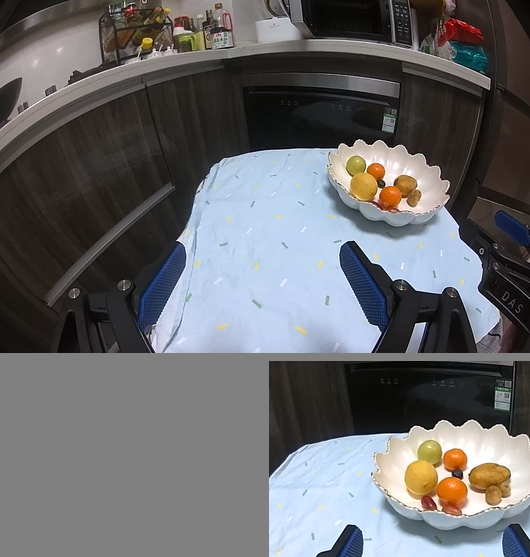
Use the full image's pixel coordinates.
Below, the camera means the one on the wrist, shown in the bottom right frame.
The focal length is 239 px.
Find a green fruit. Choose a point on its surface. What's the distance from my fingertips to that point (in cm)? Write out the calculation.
Where the fingertips would meet: pixel (434, 529), depth ≈ 12.9 cm
Green fruit: pixel (430, 451), depth ≈ 44.8 cm
Ahead = object depth - fingertip depth = 44.8 - 12.9 = 31.9 cm
Right of the fingertips ≈ -0.5 cm
Down from the fingertips ≈ -6.0 cm
Distance = sqrt(ahead^2 + right^2 + down^2) = sqrt(31.9^2 + (-0.5)^2 + (-6.0)^2) = 32.5 cm
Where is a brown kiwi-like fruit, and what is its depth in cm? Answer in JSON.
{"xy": [489, 475], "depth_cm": 37.5}
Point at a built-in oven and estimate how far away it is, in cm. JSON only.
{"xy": [429, 399], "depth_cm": 69.9}
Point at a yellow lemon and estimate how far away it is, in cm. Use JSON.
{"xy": [421, 477], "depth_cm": 36.6}
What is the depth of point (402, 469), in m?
0.441
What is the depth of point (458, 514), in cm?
33.7
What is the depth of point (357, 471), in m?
0.477
